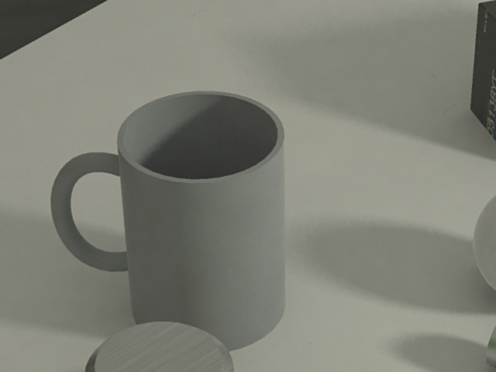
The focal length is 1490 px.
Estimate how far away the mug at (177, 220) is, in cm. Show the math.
Real size: about 11.5 cm
Opposite edges: (53, 222), (284, 220)
Size in pixels = sqrt((284 - 53)^2 + (222 - 220)^2) = 231 px
Distance from the camera = focal length * real size / size in pixels = 1490 * 11.5 / 231 = 74.2 cm
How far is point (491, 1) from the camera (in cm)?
86.0
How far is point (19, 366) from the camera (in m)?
0.724
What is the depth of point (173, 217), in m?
0.683
